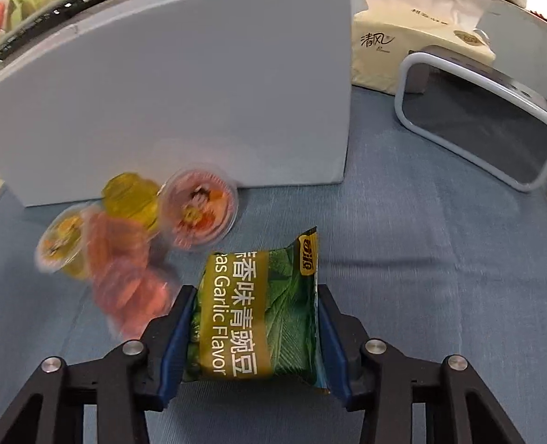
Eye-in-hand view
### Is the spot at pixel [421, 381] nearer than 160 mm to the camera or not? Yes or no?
Yes.

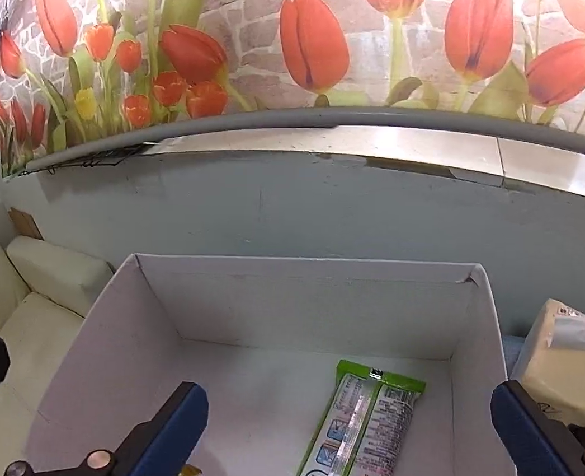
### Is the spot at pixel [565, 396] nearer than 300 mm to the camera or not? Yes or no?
Yes.

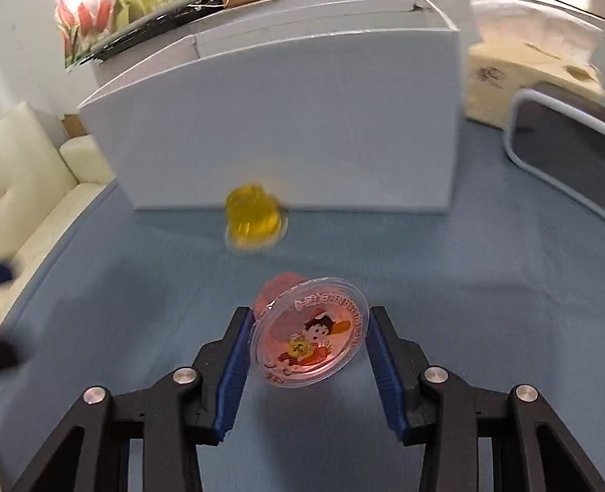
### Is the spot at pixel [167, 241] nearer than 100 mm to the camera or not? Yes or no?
No.

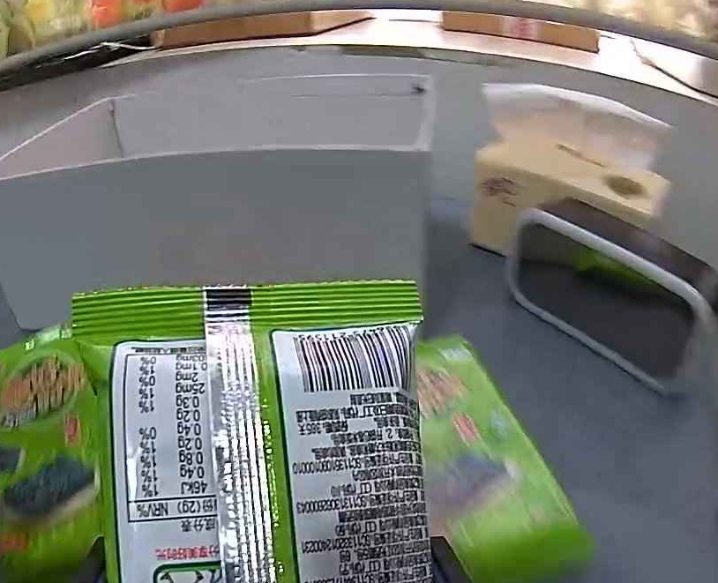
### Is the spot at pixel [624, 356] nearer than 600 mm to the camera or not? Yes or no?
Yes.

